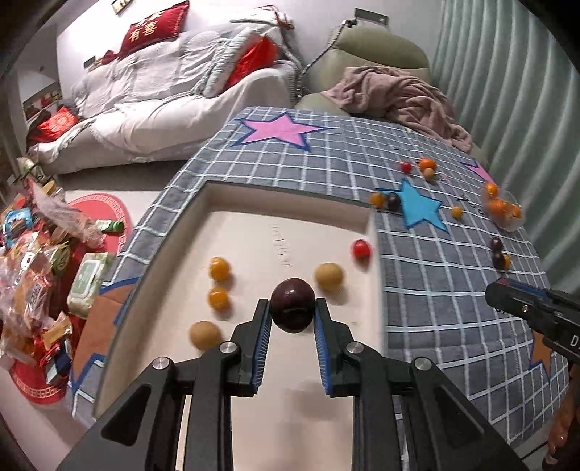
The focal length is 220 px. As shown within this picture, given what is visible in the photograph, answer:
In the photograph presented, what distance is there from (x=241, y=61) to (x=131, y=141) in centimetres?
77.3

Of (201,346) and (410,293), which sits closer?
(201,346)

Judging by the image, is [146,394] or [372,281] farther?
[372,281]

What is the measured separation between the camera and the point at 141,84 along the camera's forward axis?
1.117m

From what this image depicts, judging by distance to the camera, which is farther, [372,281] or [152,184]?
[152,184]

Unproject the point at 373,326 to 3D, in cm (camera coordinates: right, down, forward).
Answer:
(7.0, 6.8, 17.6)

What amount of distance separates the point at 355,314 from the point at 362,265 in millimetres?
59

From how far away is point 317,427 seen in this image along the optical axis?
132 millimetres

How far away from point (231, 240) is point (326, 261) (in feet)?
0.348

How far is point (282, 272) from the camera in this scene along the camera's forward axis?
0.220 meters

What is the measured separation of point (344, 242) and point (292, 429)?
19.9 cm

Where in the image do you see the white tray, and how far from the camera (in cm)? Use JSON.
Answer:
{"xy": [286, 201], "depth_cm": 26.3}

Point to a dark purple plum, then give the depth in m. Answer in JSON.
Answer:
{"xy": [293, 306], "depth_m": 0.110}

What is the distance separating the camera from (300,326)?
11.5 centimetres

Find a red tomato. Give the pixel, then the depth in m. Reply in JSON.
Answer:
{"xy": [361, 248], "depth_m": 0.226}

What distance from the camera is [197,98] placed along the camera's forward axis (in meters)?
0.914

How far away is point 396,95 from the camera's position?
29.84 inches

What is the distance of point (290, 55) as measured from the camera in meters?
1.093

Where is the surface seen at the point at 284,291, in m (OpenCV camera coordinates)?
(-0.004, 0.022, 0.113)

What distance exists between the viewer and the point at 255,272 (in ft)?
0.714
